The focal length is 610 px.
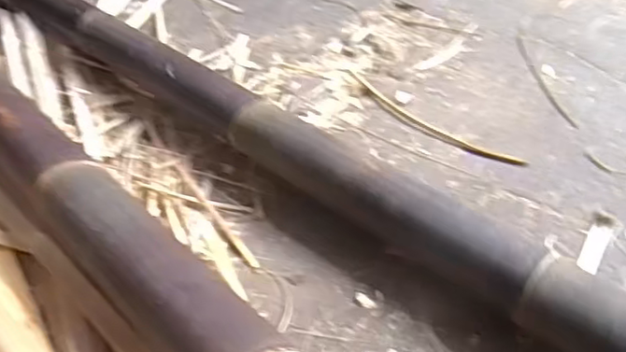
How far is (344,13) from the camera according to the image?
1.271 metres

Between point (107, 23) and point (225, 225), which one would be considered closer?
point (225, 225)

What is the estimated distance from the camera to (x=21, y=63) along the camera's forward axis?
1235 millimetres

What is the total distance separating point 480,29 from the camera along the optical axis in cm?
113.6

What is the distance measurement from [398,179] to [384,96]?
33.1 centimetres

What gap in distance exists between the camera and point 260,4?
136.4 centimetres

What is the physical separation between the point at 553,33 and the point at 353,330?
2.290 ft

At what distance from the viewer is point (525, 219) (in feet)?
2.633

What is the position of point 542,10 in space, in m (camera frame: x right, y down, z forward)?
(0.452, -0.327, 1.156)

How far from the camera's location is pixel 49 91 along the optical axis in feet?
3.850

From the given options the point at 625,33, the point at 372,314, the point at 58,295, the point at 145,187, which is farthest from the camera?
the point at 625,33

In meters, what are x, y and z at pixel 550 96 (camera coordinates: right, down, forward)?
(0.390, -0.131, 0.962)

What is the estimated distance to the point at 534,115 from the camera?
3.074ft

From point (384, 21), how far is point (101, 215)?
71.2 cm

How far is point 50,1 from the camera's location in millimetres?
1287

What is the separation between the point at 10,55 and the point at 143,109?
13.07 inches

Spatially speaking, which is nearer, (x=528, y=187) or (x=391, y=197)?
(x=391, y=197)

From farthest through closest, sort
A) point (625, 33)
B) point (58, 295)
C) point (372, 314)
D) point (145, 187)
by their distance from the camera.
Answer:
point (625, 33) > point (145, 187) > point (58, 295) > point (372, 314)

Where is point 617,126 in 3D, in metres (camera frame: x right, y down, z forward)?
(0.465, -0.076, 0.884)

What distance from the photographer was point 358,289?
763 millimetres

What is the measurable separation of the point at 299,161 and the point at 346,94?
0.296 meters

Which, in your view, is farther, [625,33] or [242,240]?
[625,33]

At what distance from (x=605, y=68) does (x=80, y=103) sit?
90.7cm
